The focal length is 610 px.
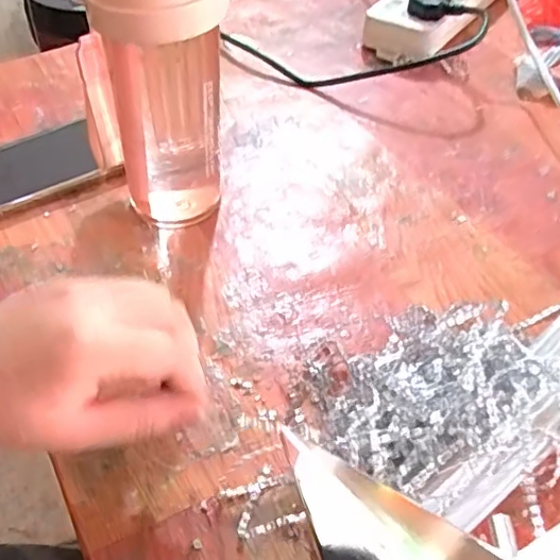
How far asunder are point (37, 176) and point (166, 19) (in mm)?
248

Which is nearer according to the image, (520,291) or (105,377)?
(105,377)

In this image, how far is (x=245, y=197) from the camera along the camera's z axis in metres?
0.49

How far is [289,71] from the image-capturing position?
0.63 m

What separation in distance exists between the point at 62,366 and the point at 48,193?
27.7 centimetres

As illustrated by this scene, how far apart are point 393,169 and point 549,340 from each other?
19.4cm

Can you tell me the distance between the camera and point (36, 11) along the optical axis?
0.95 m

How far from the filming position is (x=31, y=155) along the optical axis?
0.52 meters

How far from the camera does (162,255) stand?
1.458 feet

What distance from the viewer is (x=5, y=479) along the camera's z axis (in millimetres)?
1119

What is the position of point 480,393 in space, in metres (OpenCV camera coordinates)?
(0.097, 0.058, 0.321)

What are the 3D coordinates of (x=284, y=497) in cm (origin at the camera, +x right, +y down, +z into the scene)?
(0.1, 11.6, 31.8)

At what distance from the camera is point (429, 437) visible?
0.31m

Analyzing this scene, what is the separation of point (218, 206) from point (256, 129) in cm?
11.0

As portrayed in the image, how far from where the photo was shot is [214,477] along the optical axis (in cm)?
32.1

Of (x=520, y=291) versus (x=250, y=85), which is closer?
(x=520, y=291)

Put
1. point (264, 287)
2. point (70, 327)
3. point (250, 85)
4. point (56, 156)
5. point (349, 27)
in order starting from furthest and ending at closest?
point (349, 27), point (250, 85), point (56, 156), point (264, 287), point (70, 327)

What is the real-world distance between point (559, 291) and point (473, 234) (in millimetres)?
70

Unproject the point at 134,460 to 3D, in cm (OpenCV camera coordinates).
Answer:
(-8.2, 10.2, 32.8)

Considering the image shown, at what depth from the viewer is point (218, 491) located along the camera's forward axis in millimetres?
315

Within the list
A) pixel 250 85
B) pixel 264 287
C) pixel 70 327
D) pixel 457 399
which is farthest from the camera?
pixel 250 85

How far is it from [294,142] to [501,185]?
0.17m

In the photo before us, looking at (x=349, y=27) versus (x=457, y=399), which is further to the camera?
(x=349, y=27)
